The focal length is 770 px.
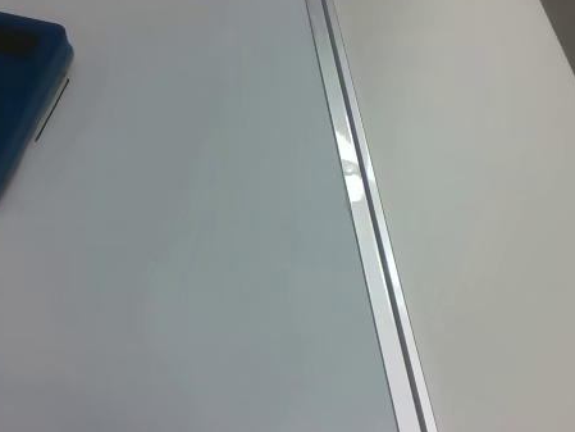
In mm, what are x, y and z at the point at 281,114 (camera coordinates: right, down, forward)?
(-4, -61, 463)

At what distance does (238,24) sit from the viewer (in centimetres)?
50.9

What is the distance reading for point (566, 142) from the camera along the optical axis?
1.499ft

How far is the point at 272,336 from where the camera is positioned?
37.4cm

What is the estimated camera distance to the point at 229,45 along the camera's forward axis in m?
0.498

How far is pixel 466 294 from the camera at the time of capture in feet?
1.288

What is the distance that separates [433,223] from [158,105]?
0.179 meters

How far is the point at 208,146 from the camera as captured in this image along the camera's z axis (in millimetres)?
447

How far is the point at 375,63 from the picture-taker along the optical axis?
0.495 m

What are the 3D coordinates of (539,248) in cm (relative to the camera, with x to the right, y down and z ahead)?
(13.4, 1.7, 41.1)

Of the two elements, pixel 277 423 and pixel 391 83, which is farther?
pixel 391 83

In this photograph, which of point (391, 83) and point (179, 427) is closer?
point (179, 427)

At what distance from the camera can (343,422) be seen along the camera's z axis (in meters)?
0.350

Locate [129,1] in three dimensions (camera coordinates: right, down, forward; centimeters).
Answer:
(-10.7, -14.5, 52.1)

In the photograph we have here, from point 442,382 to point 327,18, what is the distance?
10.31 inches

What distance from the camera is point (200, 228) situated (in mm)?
412

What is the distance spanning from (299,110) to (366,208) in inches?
3.21

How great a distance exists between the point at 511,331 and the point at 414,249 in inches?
2.51

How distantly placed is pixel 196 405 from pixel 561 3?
2.638 ft

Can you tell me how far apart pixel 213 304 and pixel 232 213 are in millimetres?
57
